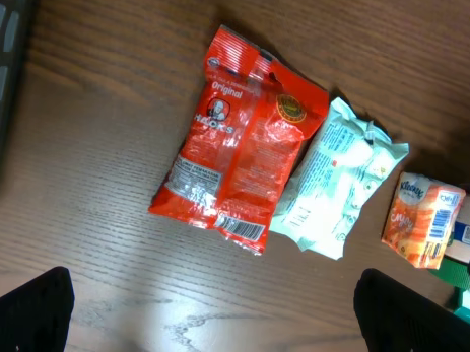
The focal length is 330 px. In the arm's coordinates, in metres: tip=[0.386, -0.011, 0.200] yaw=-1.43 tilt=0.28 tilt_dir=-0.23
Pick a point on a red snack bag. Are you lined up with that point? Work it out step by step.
Red snack bag: at (262, 110)
Where the gripper would land: (187, 169)
Offset right in the picture ≈ 0.059 m
Offset up in the picture ≈ 0.047 m
Picture right, in the arm's axes = (cos(yaw), sin(yaw)) = (cos(-1.43), sin(-1.43)) = (0.140, -0.990)
Picture up, in the arm's axes = (-sin(yaw), cos(yaw)) = (0.990, 0.140)
Move = offset right * picture right + offset up * picture up = 0.059 * (0.140, -0.990) + 0.047 * (0.990, 0.140) = (0.055, -0.052) m
Target = tip + move = (0.386, -0.011) + (0.055, -0.052) = (0.441, -0.063) m
Distance to move = sqrt(0.055^2 + (-0.052)^2) = 0.076 m
Lined up (within 0.02 m)? 0.076 >= 0.02, so no
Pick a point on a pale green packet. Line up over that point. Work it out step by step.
Pale green packet: at (349, 162)
Where the gripper would land: (187, 169)
Offset right in the picture ≈ 0.140 m
Offset up in the picture ≈ 0.003 m
Picture right, in the arm's axes = (cos(yaw), sin(yaw)) = (cos(-1.43), sin(-1.43)) = (0.140, -0.990)
Picture up, in the arm's axes = (-sin(yaw), cos(yaw)) = (0.990, 0.140)
Move = offset right * picture right + offset up * picture up = 0.140 * (0.140, -0.990) + 0.003 * (0.990, 0.140) = (0.023, -0.138) m
Target = tip + move = (0.386, -0.011) + (0.023, -0.138) = (0.409, -0.149) m
Distance to move = sqrt(0.023^2 + (-0.138)^2) = 0.140 m
Lined up already (within 0.02 m)? 0.140 >= 0.02, so no
